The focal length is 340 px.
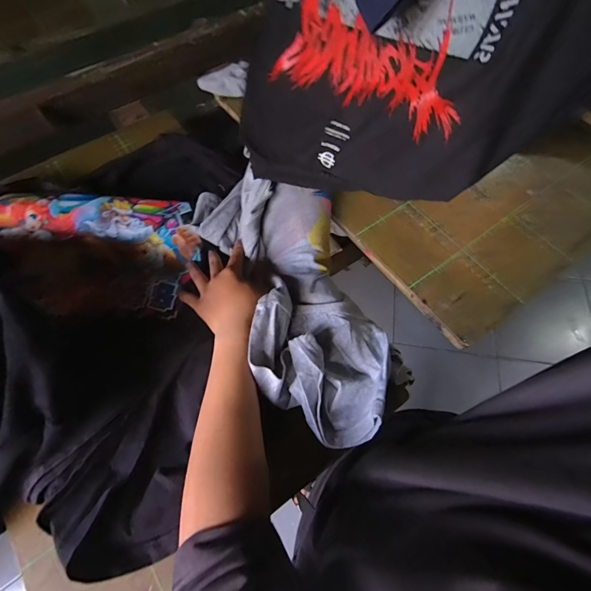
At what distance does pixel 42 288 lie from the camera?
43.2 cm

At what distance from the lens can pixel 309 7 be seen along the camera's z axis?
0.382 metres

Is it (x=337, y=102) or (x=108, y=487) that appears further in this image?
(x=337, y=102)

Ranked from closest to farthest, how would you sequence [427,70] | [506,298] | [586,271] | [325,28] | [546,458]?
[546,458] → [427,70] → [325,28] → [506,298] → [586,271]

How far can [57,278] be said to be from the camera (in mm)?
442

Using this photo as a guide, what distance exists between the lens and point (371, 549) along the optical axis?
0.223m

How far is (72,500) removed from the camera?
1.018 feet

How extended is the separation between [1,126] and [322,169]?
1.663 ft

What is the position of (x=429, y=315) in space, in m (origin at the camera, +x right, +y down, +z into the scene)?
(0.165, 0.024, 0.421)

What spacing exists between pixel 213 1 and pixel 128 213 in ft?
1.701

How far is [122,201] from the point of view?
1.415 ft

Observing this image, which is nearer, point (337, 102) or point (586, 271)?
point (337, 102)

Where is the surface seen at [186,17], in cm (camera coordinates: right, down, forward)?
(-20.8, -52.9, 64.8)

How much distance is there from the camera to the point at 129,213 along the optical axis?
42.7 cm

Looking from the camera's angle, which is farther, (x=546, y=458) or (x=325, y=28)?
(x=325, y=28)

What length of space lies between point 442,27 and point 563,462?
0.340 metres

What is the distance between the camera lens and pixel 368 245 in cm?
46.1

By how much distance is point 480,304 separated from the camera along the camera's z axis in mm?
417

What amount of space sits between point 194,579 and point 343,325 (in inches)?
9.76

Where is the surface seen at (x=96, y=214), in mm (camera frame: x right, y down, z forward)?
(-244, -100, 417)

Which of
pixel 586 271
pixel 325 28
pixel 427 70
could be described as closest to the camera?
pixel 427 70

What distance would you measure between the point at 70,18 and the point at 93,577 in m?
0.988

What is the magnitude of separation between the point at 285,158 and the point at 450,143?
0.621 feet
